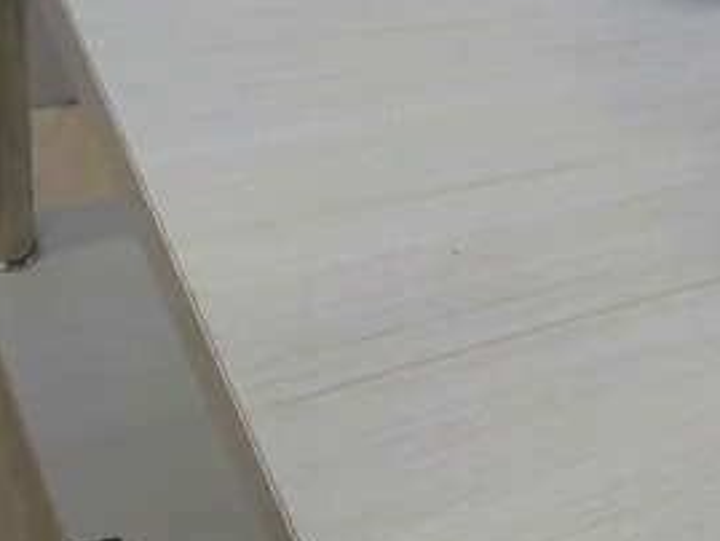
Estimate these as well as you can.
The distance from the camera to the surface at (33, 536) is 19.7 in.
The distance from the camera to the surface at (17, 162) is 18.7 in.
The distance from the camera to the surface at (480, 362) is 7.6 in.
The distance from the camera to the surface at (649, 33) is 10.3 in.
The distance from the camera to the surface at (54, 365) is 19.1 in.
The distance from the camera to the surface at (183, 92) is 8.5 in.
